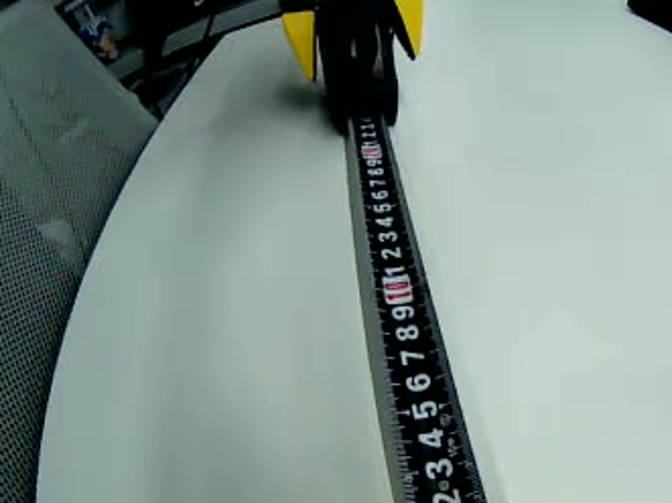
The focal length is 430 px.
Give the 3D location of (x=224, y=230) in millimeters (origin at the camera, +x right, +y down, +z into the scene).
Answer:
(-62, -13, 234)

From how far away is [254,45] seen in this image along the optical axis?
48.4 centimetres

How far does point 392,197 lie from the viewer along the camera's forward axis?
20.5 centimetres

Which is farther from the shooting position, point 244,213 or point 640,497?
point 244,213

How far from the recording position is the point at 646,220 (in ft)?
0.571

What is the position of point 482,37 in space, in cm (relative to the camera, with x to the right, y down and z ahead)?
(12.7, -21.4, 36.8)

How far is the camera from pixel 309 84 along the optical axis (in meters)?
0.349

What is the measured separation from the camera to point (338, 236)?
0.685ft

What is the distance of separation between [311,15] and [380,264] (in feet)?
0.573

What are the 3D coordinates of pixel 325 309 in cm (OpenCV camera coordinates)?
(-0.4, 2.4, 18.0)

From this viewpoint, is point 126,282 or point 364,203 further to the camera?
point 126,282

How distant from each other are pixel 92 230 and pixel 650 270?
1.183ft

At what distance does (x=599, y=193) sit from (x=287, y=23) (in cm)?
21.2

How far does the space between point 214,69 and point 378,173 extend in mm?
334

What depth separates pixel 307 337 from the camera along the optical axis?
173mm

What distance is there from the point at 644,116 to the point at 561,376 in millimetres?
223

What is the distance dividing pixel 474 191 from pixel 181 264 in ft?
0.519

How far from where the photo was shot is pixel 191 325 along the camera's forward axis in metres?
0.193

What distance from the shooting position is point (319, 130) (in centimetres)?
28.6

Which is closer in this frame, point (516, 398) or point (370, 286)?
point (516, 398)

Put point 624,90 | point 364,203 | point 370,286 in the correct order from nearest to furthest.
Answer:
point 370,286 → point 364,203 → point 624,90

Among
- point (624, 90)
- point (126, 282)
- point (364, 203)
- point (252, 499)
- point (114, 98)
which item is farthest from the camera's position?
point (114, 98)

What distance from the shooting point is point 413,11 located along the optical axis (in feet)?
0.819
